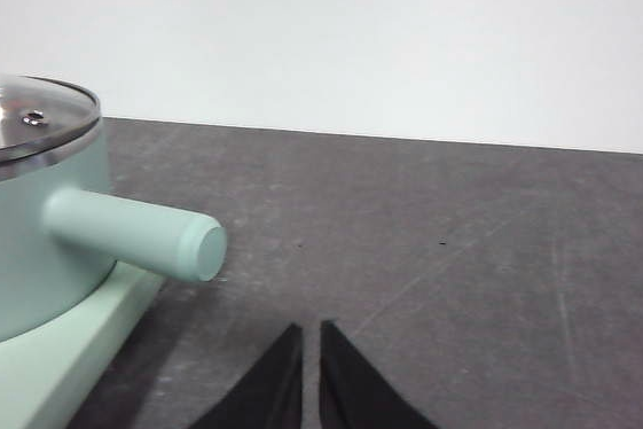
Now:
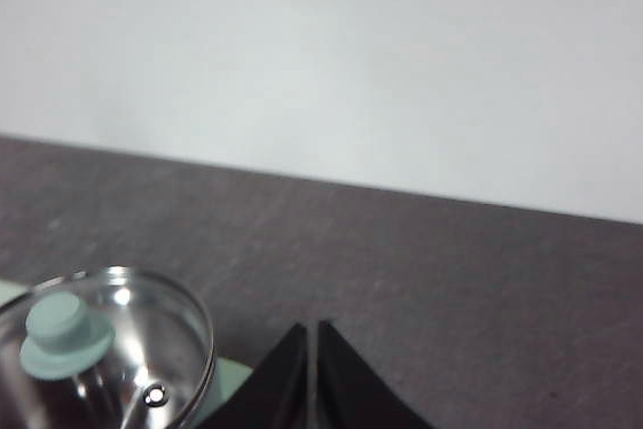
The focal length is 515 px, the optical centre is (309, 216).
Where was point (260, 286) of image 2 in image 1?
[151, 192]
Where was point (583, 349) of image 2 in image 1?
[465, 216]
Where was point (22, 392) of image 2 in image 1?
out of view
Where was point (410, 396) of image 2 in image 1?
[310, 253]
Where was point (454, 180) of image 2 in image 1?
[341, 115]
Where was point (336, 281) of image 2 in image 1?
[231, 186]
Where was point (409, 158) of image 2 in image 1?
[298, 95]
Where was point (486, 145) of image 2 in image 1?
[367, 75]
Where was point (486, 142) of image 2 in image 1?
[367, 73]
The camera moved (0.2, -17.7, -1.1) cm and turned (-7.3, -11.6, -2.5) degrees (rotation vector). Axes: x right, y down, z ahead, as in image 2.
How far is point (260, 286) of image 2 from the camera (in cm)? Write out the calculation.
Match in image 1: (151, 192)
Lens distortion: small
Without the rotation = (151, 192) rotated by (7.3, 11.6, 2.5) degrees = (261, 123)
Shift in y = 123 - 286 = -163 px
Pixels from centre = 123 - 216 = -93 px
Depth = (focal length · move down - pixels from centre · move ahead) / shift = (515 · (-17.7) - (-93) · (-1.1)) / (-163) = (-9115.5 - 102.3) / (-163) = -9217.8 / (-163) = 56.6 cm
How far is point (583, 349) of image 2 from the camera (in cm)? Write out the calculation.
Match in image 1: (465, 216)
Lens distortion: small
Without the rotation = (465, 216) rotated by (7.3, 11.6, 2.5) degrees = (591, 157)
Shift in y = 157 - 349 = -192 px
Pixels from centre = 157 - 216 = -59 px
Depth = (focal length · move down - pixels from centre · move ahead) / shift = (515 · (-17.7) - (-59) · (-1.1)) / (-192) = (-9115.5 - 64.9) / (-192) = -9180.4 / (-192) = 47.8 cm
